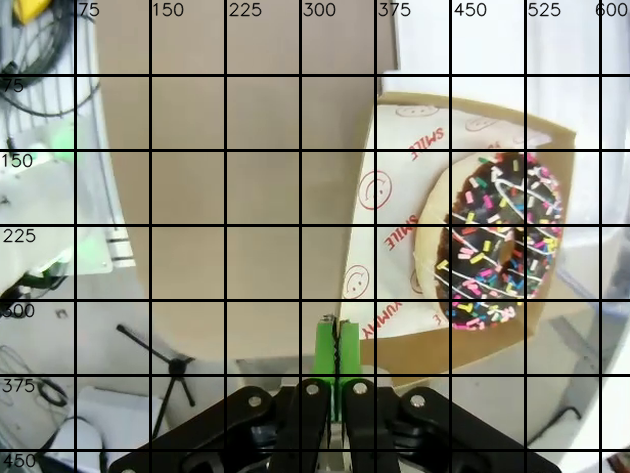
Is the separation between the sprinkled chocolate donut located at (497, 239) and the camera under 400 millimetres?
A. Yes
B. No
A

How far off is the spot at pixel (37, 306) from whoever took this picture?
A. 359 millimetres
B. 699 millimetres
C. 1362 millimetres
C

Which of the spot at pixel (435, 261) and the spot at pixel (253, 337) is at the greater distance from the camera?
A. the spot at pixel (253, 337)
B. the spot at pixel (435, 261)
A

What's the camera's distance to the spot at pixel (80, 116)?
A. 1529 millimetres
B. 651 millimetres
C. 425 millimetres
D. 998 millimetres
C

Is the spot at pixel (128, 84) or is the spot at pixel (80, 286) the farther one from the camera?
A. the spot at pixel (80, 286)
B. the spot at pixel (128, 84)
A

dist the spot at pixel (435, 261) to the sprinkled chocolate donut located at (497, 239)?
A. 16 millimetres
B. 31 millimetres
B

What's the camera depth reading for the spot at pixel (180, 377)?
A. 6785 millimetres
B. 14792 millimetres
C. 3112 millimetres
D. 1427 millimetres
D

